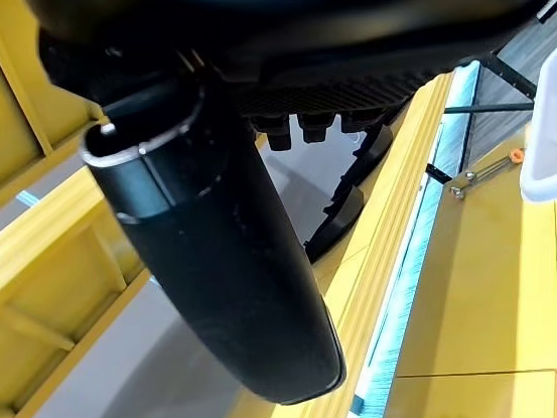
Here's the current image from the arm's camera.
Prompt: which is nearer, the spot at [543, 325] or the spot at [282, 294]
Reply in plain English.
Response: The spot at [282, 294] is nearer.

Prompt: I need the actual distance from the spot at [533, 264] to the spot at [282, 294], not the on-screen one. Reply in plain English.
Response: roughly 78.0 cm

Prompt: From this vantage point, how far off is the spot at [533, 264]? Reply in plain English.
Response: Somewhere near 62.7 cm.

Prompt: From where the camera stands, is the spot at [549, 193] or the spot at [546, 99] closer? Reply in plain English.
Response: The spot at [549, 193] is nearer the lens.

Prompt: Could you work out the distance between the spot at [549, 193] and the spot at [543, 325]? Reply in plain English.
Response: Around 30.0 cm, point to point.

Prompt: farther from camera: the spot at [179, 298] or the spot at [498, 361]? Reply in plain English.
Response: The spot at [498, 361] is farther.

